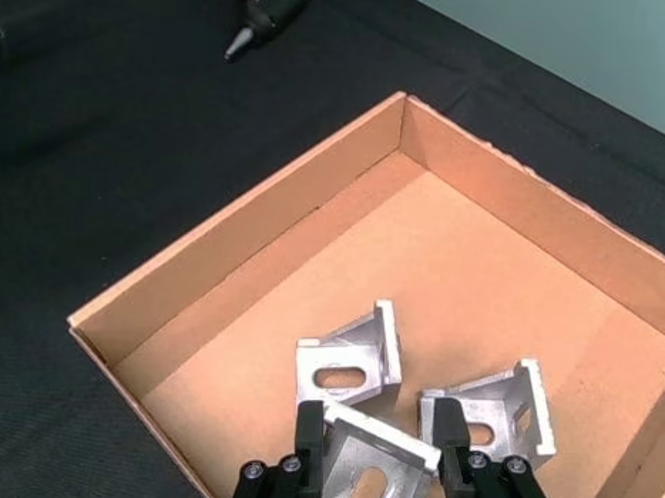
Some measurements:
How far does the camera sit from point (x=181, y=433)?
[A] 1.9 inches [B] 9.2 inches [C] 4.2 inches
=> [B]
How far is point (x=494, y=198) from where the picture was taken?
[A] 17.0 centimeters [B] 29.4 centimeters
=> [B]
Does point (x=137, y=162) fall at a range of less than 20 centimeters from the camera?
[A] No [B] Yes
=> [A]
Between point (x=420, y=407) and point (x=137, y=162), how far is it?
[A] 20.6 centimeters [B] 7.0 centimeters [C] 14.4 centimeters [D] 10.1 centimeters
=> [A]
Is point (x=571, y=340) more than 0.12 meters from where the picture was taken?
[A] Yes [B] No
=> [A]
